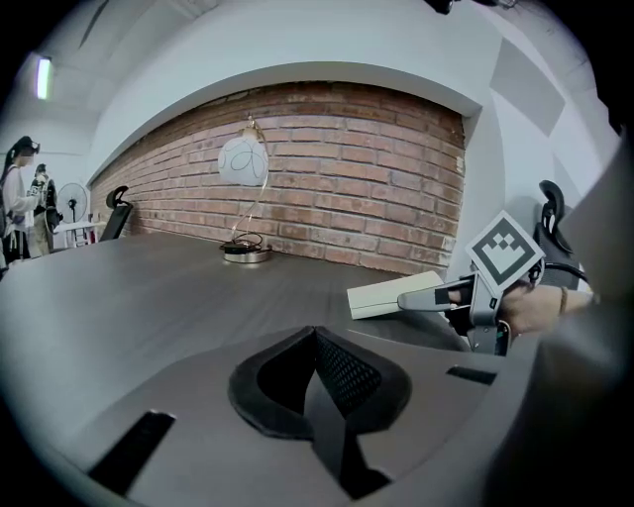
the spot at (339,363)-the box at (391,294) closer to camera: The spot at (339,363).
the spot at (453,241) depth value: 44 cm.
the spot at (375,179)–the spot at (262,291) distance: 48 cm.
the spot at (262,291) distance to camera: 28 cm.
